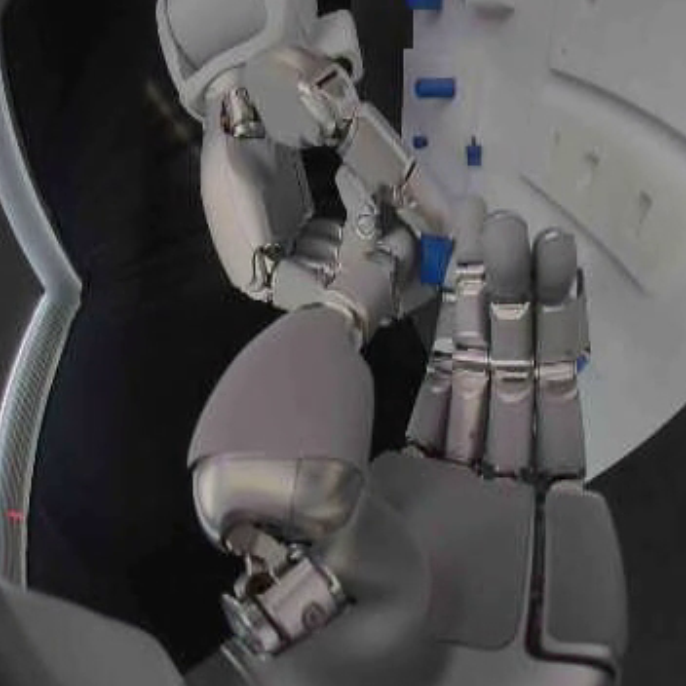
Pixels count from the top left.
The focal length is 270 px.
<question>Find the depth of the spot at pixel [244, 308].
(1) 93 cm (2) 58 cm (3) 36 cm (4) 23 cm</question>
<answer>1</answer>
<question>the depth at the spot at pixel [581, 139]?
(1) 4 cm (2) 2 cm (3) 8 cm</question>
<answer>3</answer>
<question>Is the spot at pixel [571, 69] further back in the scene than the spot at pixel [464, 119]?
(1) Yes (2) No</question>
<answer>2</answer>
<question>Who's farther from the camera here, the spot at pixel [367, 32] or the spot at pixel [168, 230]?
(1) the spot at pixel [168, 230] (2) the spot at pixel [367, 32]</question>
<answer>1</answer>
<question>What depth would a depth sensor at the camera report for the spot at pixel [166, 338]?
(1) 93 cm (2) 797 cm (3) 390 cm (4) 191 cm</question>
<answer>1</answer>
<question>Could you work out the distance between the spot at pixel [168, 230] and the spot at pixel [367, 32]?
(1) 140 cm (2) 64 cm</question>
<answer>1</answer>
